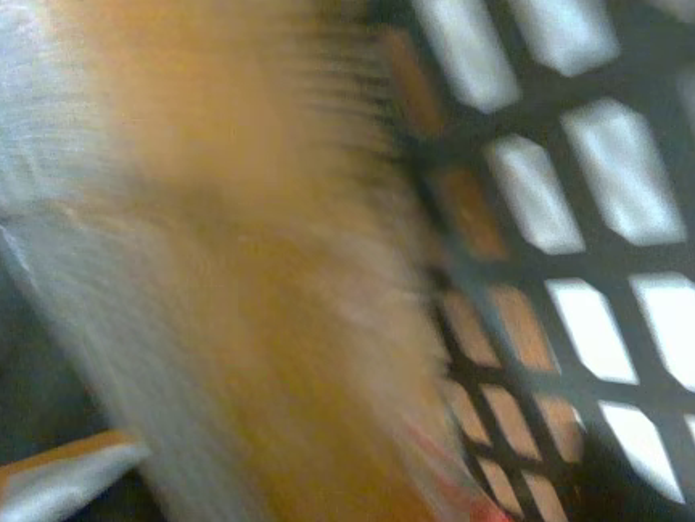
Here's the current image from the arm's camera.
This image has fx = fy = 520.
> From the camera, how far is the point at (5,440)? A rough figure will do. Say it as you would aloud.
Eight inches
> What is the distance between the camera and the point at (63,400)? A rough figure will do. Say it as you would aloud.
Eight inches
> Estimate the distance between the camera and the point at (20,426). A rough figure will do. Say it as you would aloud.
Eight inches
> The point at (16,331) — depth? A rough figure will do. Say it as you would aloud.
Eight inches
